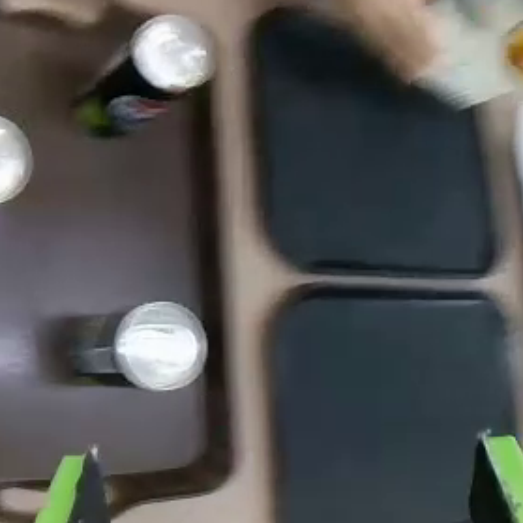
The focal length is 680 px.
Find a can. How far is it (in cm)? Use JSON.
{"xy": [167, 60], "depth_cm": 42.4}
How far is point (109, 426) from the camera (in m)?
0.482
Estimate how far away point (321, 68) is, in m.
0.659
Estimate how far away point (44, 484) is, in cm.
44.8
